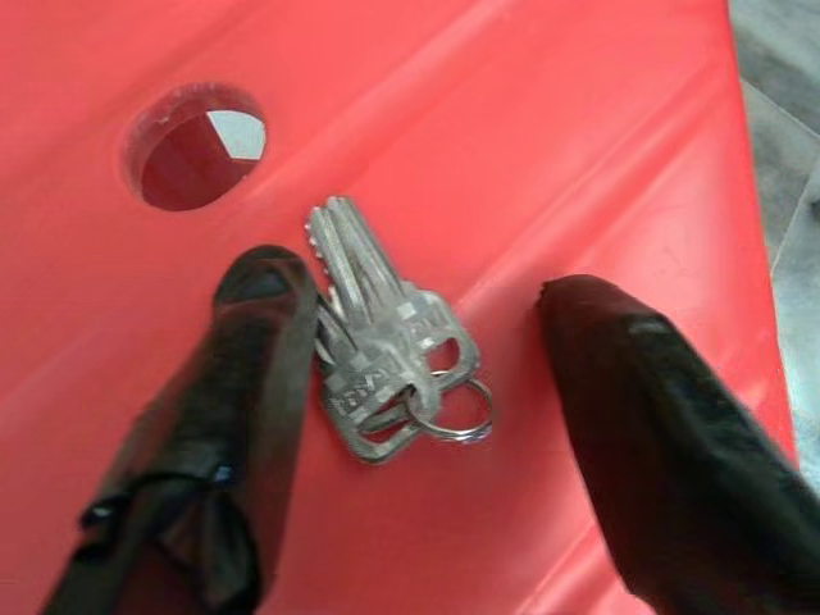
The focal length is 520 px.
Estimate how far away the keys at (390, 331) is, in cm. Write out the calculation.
Actual span ≈ 4.5 cm
Endpoints: (363, 217), (416, 436)
Apparent span = √((416 - 363)² + (436 - 217)²) = 225 px
Distance = focal length · actual span / apparent span = 520 · 4.5 / 225 = 10.4 cm
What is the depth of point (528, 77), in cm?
11.6
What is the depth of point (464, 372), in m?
0.10
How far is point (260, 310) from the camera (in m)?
0.08
